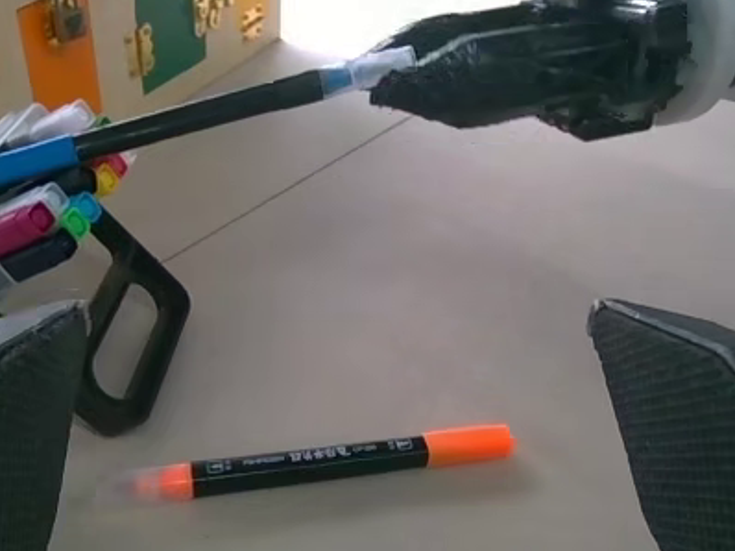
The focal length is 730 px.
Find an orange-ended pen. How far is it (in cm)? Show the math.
Position in the image: (464, 446)
Edges: (125, 488), (511, 440)
Apparent size = sqrt((511 - 125)^2 + (488 - 440)^2) = 389 px
True size ≈ 13.1 cm
Depth = focal length * true size / apparent size = 730 * 13.1 / 389 = 24.6 cm
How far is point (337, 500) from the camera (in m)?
0.237
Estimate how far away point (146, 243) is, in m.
0.350
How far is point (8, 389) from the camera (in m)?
0.074
